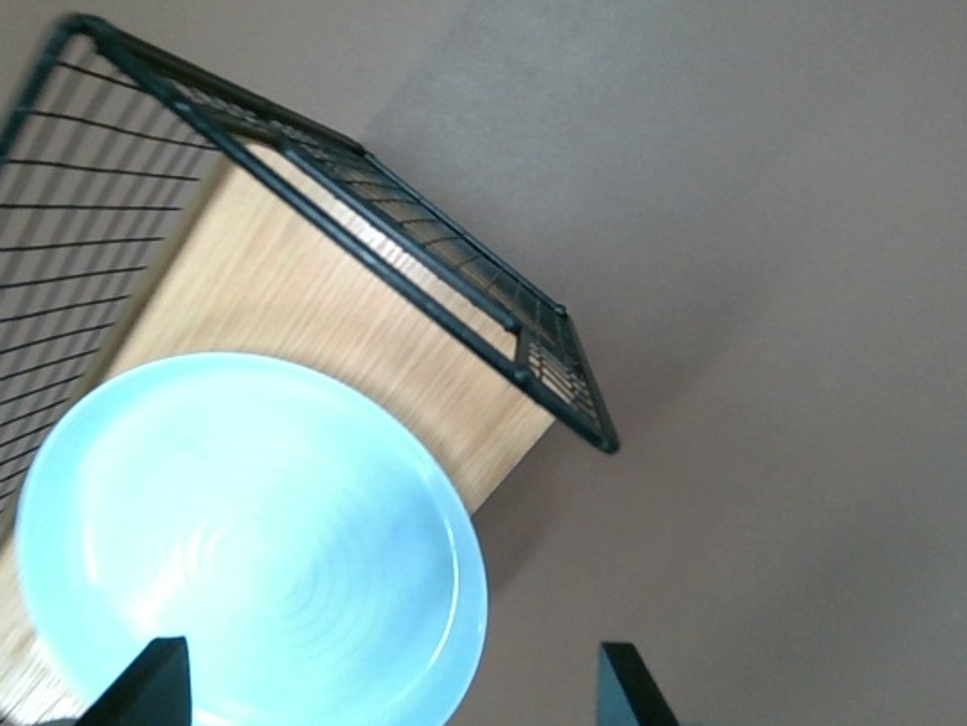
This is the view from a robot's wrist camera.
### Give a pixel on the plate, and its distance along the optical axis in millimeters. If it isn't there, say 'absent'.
(256, 566), 271 mm

